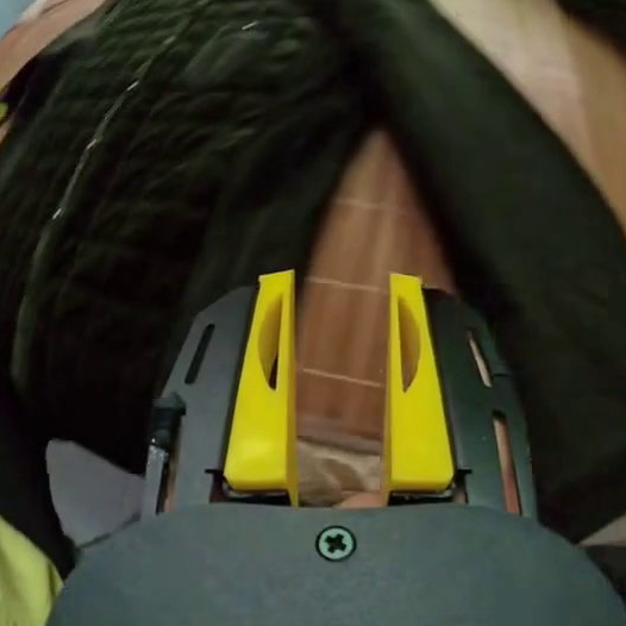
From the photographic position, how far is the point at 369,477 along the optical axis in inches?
8.75

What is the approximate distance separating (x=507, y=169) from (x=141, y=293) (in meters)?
0.33

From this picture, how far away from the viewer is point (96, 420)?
0.850 ft

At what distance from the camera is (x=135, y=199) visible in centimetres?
28.8

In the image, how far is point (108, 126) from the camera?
0.31 meters

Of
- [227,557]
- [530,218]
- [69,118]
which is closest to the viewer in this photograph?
[227,557]

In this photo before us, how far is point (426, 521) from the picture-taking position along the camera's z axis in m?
0.05

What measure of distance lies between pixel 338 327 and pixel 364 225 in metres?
0.09

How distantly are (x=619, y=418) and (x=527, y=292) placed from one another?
5.20 inches

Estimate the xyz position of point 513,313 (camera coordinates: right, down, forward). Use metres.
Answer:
(0.141, 0.002, 0.207)

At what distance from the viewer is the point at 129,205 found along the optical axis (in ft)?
0.94

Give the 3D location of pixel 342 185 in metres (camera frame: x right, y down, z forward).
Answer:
(0.024, -0.109, 0.268)

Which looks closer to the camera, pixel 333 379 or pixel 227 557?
pixel 227 557

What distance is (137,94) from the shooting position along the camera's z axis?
1.037 ft

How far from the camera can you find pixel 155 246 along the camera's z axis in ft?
0.90

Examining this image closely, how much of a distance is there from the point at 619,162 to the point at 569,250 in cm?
14.5

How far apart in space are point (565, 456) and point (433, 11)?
1.525 feet

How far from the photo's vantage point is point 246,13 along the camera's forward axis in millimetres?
316

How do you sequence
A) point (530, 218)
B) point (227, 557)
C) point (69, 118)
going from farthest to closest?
1. point (69, 118)
2. point (530, 218)
3. point (227, 557)

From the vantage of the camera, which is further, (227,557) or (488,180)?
(488,180)

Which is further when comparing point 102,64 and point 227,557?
point 102,64

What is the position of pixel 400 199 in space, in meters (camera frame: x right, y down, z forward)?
(0.072, -0.094, 0.258)

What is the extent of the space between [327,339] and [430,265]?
98 millimetres
